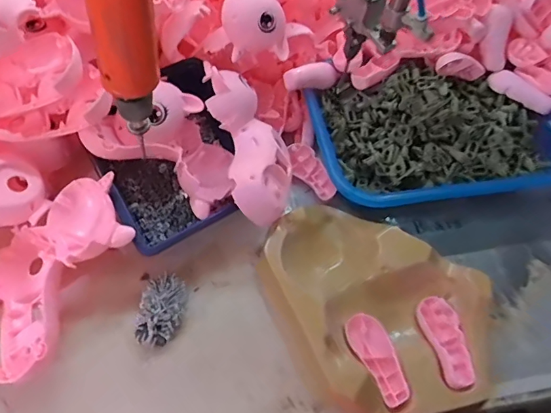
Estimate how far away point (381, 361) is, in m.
0.361
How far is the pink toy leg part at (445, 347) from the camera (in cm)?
37.8
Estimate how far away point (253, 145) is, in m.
0.397
